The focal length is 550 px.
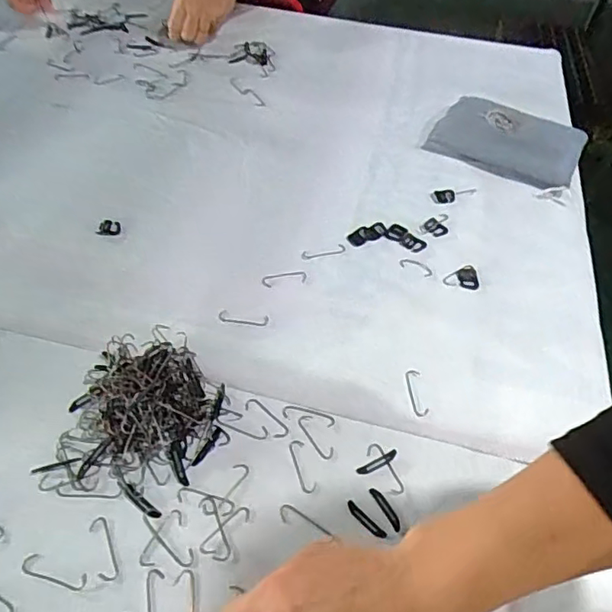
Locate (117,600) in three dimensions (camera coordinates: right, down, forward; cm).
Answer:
(-11.9, 18.5, 34.8)

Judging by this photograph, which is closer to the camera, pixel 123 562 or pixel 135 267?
pixel 123 562

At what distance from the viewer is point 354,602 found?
0.263 metres

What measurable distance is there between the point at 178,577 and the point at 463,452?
0.734 ft

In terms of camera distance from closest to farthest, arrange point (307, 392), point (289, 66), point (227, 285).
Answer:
point (307, 392) → point (227, 285) → point (289, 66)

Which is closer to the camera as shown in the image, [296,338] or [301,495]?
[301,495]

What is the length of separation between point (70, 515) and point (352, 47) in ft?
2.406

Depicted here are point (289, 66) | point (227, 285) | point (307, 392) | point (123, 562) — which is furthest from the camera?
point (289, 66)

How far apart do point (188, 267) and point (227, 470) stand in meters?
0.204

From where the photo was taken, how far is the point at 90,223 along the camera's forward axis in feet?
1.853

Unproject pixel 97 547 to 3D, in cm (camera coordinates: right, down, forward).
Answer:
(-13.9, 16.0, 36.7)

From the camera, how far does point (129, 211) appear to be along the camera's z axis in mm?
578

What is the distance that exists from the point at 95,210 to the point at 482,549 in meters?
0.492

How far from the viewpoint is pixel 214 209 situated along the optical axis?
575 mm

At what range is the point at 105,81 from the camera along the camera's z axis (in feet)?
2.414

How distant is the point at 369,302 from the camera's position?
20.34 inches

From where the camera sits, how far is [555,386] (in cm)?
46.1

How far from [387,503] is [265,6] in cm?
80.8

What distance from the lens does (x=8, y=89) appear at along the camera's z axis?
26.68 inches

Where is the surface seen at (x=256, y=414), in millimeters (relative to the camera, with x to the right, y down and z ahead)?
(-40, 86, 437)

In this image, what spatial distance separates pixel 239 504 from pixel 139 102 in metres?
0.536

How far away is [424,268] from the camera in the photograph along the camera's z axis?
552 millimetres

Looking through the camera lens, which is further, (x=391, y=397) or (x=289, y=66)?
(x=289, y=66)
